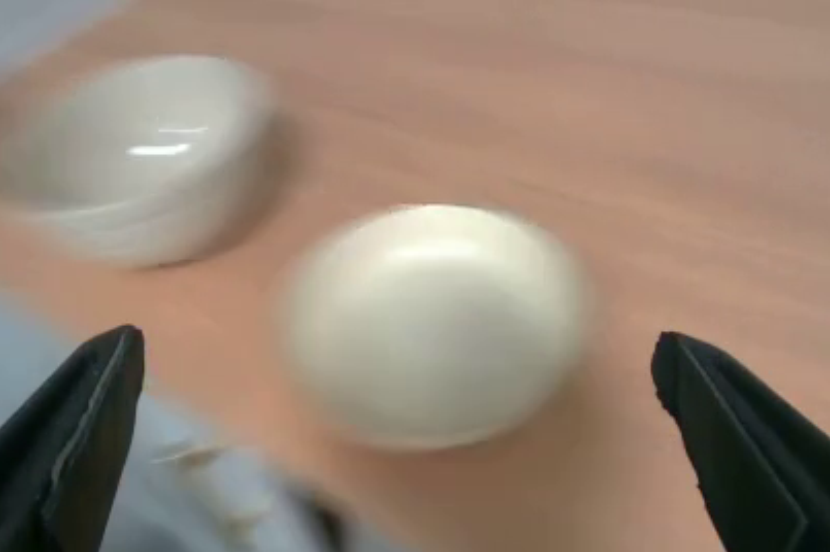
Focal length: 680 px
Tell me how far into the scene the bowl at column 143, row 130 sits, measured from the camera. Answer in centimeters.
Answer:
42.1 centimeters.
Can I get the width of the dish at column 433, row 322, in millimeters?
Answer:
137 millimeters.
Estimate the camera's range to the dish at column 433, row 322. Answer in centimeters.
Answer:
30.7 centimeters.
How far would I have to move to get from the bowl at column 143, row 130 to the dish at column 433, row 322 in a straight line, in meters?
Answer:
0.239 meters.
